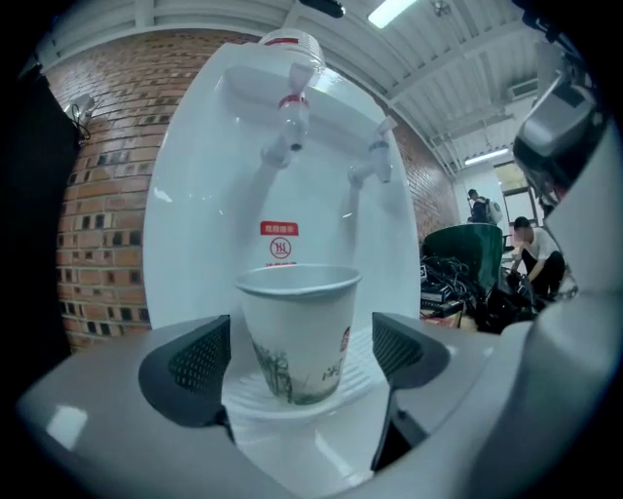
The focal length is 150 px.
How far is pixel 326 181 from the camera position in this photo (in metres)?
0.134

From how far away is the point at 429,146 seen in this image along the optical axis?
2.021 m

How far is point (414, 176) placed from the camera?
4.053 ft

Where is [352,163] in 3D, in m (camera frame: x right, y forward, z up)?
(0.046, 0.147, 0.095)

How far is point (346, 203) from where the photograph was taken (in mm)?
144

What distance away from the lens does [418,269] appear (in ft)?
0.594

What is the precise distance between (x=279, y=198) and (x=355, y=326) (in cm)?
14.4

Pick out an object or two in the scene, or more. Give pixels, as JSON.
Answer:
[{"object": "red-marked tap", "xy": [289, 121]}, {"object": "white paper cup", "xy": [298, 331]}, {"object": "white water dispenser", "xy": [194, 194]}]

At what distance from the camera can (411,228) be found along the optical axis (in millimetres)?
186

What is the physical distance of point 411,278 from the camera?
177 millimetres

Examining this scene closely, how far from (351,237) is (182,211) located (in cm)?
14.4

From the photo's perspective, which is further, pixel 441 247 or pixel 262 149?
pixel 441 247

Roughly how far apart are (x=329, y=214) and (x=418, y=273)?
15.7cm

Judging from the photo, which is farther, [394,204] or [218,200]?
[394,204]

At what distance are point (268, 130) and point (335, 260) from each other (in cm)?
13.2

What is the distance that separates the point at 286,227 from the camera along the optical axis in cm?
12.0

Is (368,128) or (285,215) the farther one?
(368,128)

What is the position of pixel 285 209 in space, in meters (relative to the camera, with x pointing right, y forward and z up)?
(-0.021, 0.117, 0.032)
